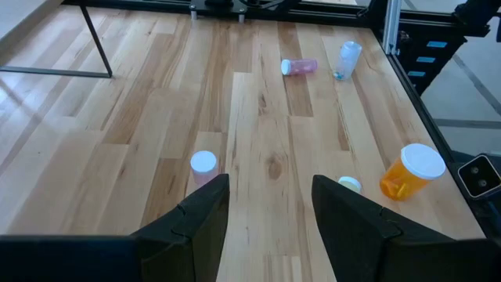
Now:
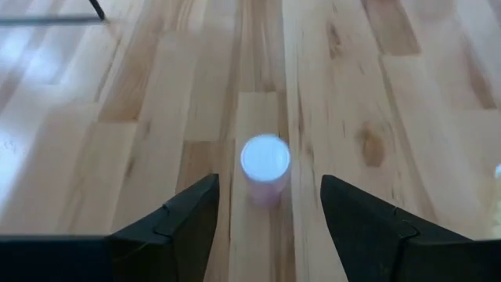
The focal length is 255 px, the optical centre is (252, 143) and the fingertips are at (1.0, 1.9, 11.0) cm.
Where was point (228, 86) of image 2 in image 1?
[191, 127]
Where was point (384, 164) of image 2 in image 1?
[280, 178]
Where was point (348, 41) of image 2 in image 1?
[271, 105]
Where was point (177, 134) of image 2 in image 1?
[155, 153]
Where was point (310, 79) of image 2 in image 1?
[243, 126]
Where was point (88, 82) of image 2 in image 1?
[96, 117]
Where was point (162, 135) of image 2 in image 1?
[145, 153]
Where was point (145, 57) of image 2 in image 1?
[138, 103]
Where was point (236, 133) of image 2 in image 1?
[192, 155]
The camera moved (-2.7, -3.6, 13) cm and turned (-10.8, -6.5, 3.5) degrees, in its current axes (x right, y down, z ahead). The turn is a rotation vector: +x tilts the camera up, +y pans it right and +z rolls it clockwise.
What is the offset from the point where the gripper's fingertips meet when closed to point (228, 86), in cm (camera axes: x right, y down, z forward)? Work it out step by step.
In image 1: (191, 127)
Lens distortion: small, but the parallax is too slight for a reliable depth
Depth ≈ 23.4 cm
Right of the camera = (x - centre x) * depth / focal length = (228 - 252) * 23.4 / 255 = -2.2 cm
Down from the camera = (y - centre y) * depth / focal length = (86 - 143) * 23.4 / 255 = -5.2 cm
Offset = (right, down, depth) - fingertips = (-2.2, -5.2, 23.4) - (1.0, 1.9, 11.0) = (-3.2, -7.1, 12.4) cm
Is that point where the fingertips would close? no
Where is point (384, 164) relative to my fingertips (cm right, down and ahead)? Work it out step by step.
In image 1: (280, 178)
Lens distortion: small
With the camera's turn undone = (280, 178) rotated by (10.8, 6.5, -3.5) degrees = (310, 127)
Parallax in x = 310 - 384 = -74 px
Pixels from centre = 310 - 252 = 58 px
Depth = (focal length * move right - pixels from centre * move ahead) / parallax = (255 * (-2.7) - 58 * 13) / (-74) = (-688.5 - 754) / (-74) = -1442.5 / (-74) = 19.5 cm
Right of the camera = (x - centre x) * depth / focal length = (384 - 252) * 19.5 / 255 = 10.1 cm
Down from the camera = (y - centre y) * depth / focal length = (164 - 143) * 19.5 / 255 = 1.6 cm
Offset = (right, down, depth) - fingertips = (10.1, 1.6, 19.5) - (1.0, 1.9, 11.0) = (9.1, -0.3, 8.5) cm
Is that point where the fingertips would close? no
